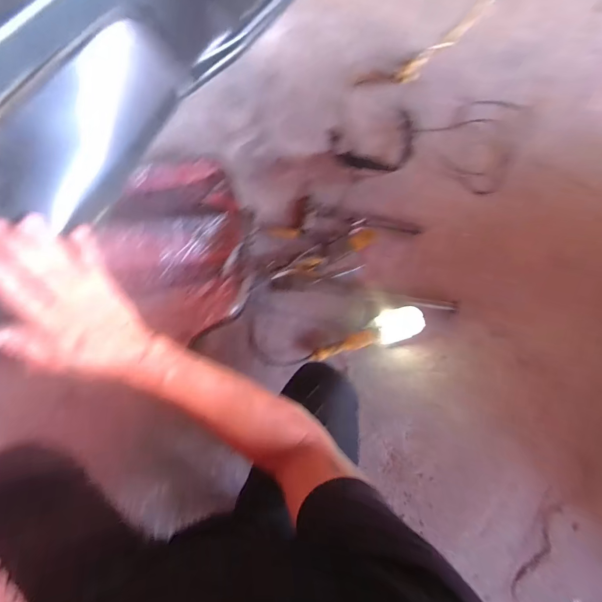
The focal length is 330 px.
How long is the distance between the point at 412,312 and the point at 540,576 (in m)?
0.660

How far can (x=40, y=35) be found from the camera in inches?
11.07

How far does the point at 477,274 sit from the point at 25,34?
1.219 m

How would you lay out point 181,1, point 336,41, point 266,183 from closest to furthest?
point 181,1
point 266,183
point 336,41

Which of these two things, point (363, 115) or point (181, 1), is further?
point (363, 115)

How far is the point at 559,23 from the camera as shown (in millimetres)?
1098

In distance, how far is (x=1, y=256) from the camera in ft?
0.882

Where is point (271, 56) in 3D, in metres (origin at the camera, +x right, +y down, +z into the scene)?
(-0.099, -0.821, 1.106)

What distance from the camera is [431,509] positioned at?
2.582 ft

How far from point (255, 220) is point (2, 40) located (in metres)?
0.683

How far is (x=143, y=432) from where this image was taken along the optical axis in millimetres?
810

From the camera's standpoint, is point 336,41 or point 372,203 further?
point 336,41

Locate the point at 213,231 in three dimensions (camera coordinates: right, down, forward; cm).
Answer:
(-24.7, -19.7, 92.8)

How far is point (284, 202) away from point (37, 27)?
2.408 feet

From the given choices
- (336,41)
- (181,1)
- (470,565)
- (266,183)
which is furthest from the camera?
(336,41)

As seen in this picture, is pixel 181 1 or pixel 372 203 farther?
pixel 372 203

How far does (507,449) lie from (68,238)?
102.7 centimetres

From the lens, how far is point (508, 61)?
1.030 m

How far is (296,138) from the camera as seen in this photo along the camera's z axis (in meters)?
1.029

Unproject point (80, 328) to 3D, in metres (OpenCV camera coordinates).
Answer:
(-0.215, 0.027, 0.321)

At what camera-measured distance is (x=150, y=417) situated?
0.822m

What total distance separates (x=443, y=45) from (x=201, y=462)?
149.7 centimetres

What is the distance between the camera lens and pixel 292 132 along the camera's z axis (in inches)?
40.79
